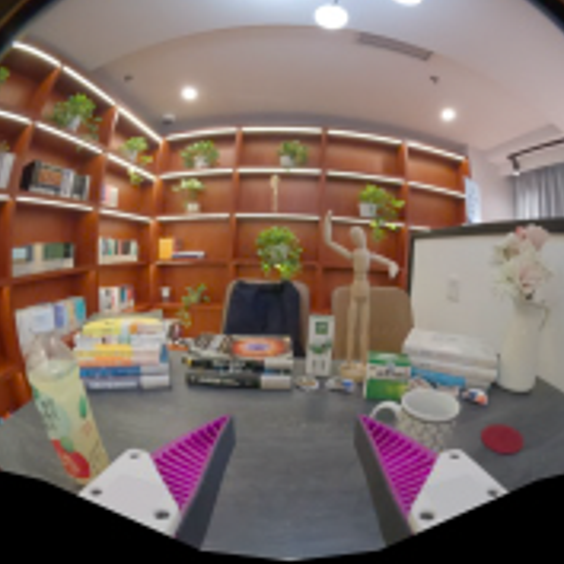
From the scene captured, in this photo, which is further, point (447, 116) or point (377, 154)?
point (377, 154)

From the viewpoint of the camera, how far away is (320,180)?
2489 millimetres

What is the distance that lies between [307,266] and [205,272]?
1.00 metres

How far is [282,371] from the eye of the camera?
538 millimetres

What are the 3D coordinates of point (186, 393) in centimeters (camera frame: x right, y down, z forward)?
(-18.3, 20.6, 47.3)

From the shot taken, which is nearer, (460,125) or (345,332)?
(345,332)

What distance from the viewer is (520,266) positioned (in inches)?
15.89

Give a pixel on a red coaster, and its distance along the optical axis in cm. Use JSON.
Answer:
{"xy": [505, 438], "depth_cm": 27.2}

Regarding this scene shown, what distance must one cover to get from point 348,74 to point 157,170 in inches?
76.95

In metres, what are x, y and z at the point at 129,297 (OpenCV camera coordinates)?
(-1.511, 0.126, 2.451)

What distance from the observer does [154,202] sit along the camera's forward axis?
246.7 cm

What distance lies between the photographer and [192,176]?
8.233 feet

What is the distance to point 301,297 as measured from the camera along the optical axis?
46.38 inches

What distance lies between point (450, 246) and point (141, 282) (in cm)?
271.7

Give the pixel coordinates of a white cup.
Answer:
(428,409)

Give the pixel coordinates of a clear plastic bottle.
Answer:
(68, 415)

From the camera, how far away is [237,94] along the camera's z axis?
195.9 cm

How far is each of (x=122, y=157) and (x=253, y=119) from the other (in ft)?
4.12

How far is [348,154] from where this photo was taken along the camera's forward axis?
8.157 ft

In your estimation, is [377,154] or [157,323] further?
[377,154]
